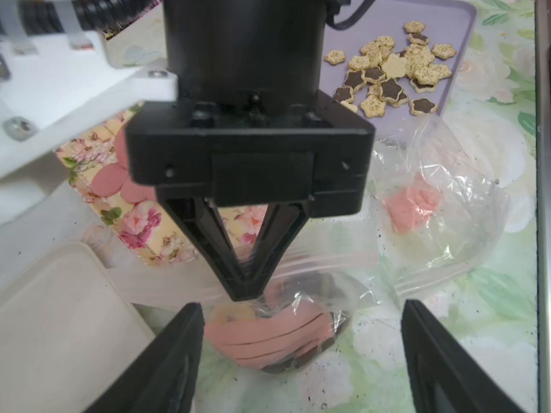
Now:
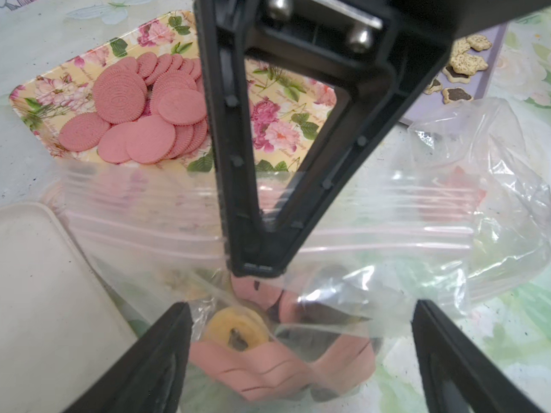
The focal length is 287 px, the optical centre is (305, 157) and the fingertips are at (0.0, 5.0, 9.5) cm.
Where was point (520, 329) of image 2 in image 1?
[472, 308]
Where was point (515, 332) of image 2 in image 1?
[468, 310]
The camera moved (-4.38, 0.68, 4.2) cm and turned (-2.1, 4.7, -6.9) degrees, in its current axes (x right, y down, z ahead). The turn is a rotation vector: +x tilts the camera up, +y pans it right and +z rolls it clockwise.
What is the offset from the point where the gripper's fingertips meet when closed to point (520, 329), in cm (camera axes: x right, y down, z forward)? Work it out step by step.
Match in image 1: (472, 308)
Lens distortion: small
Corrected for the turn = (472, 308) rotated by (2.1, -4.7, 6.9) degrees = (422, 306)
Disparity in x = 422 − 520 = -98 px
Pixels from centre = 422 − 305 = 117 px
Depth = (focal length × move right − pixels from centre × move ahead) / disparity = (287 × (-4.38) − 117 × 4.2) / (-98) = (-1257.06 − 491.4) / (-98) = -1748.46 / (-98) = 17.8 cm
Right of the camera ≈ 13.3 cm
Down from the camera ≈ 10.0 cm
From the fingertips = (right, down, depth) − fingertips = (13.3, 10.0, 17.8) − (0.0, 5.0, 9.5) = (13.3, 5.0, 8.3) cm
Between the fingers? no
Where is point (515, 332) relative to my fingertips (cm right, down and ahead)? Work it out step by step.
Match in image 1: (468, 310)
Lens distortion: small
Corrected for the turn = (468, 310) rotated by (2.1, -4.7, 6.9) degrees = (418, 307)
Disparity in x = 418 − 515 = -97 px
Pixels from centre = 418 − 305 = 113 px
Depth = (focal length × move right − pixels from centre × move ahead) / disparity = (287 × (-4.38) − 113 × 4.2) / (-97) = (-1257.06 − 474.6) / (-97) = -1731.66 / (-97) = 17.9 cm
Right of the camera ≈ 13.1 cm
Down from the camera ≈ 10.2 cm
From the fingertips = (right, down, depth) − fingertips = (13.1, 10.2, 17.9) − (0.0, 5.0, 9.5) = (13.1, 5.2, 8.4) cm
Between the fingers? no
